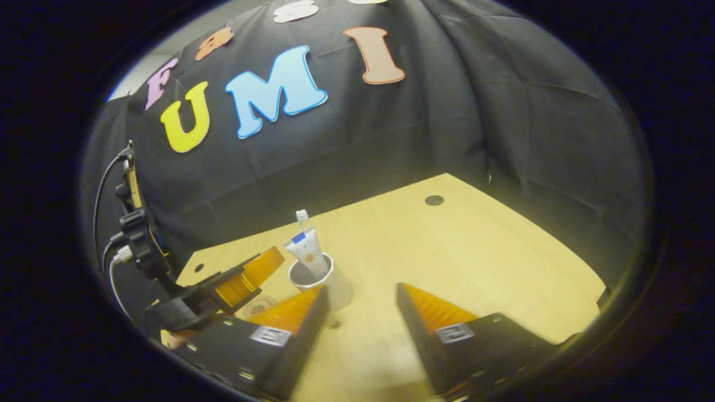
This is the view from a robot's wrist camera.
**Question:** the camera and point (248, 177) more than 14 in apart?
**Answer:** yes

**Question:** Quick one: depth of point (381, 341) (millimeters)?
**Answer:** about 197 mm

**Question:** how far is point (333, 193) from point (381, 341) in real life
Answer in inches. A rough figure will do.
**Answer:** about 22 in

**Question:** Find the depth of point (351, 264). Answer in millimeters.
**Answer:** about 370 mm

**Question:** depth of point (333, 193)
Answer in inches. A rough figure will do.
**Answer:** about 26 in

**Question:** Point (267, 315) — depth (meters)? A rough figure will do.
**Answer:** about 0.08 m

